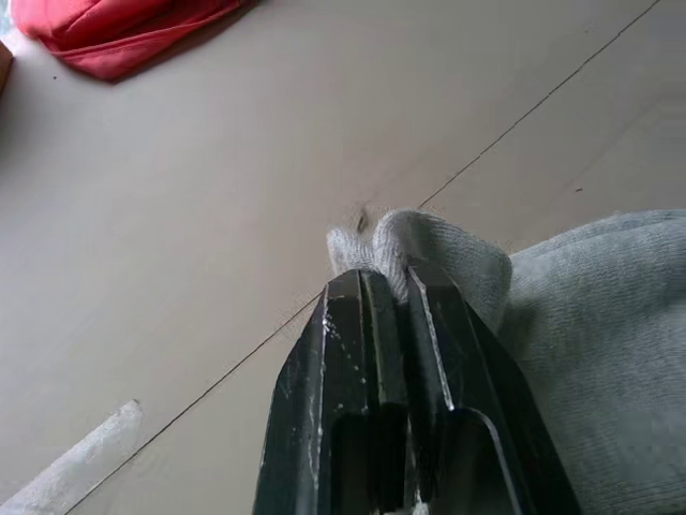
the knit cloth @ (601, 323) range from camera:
4 in
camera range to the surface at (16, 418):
7 in
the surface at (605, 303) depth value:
4 in
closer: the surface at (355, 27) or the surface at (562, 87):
The surface at (562, 87)
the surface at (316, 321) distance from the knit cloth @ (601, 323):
3 in
